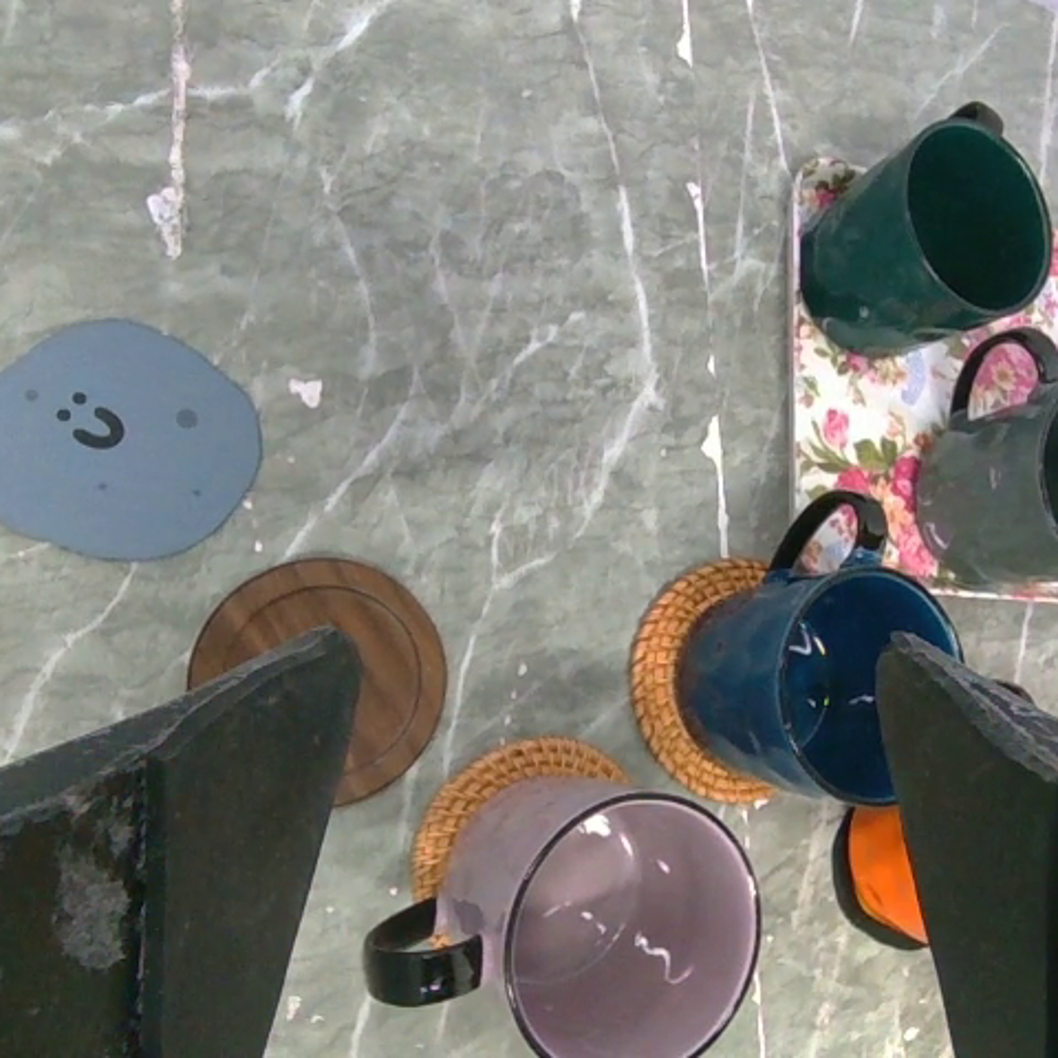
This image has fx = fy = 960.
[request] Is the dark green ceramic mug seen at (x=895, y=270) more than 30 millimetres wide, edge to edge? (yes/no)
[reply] Yes
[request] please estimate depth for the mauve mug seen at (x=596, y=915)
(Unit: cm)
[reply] 37.0 centimetres or so.
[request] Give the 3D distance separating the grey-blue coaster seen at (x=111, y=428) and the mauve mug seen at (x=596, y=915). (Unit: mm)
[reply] 252 millimetres
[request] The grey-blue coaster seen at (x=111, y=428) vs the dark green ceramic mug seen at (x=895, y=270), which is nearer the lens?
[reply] The grey-blue coaster is the nearer one.
